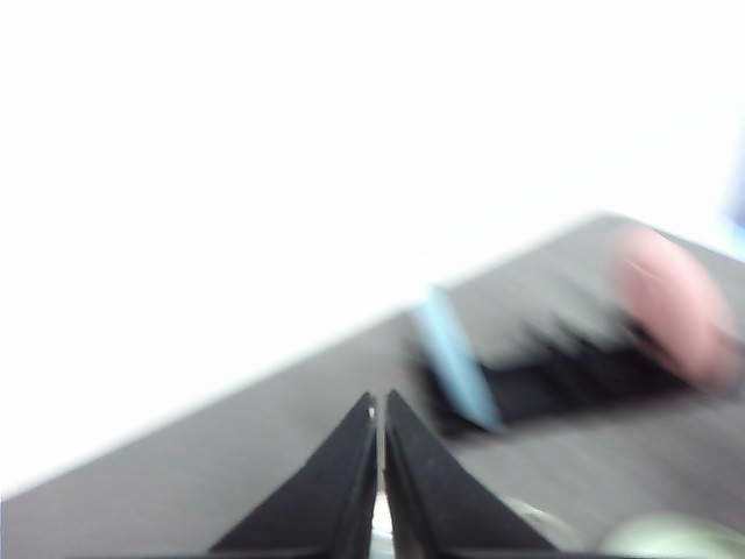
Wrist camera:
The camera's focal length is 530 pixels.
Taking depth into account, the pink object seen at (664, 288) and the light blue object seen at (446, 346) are 272 millimetres apart.
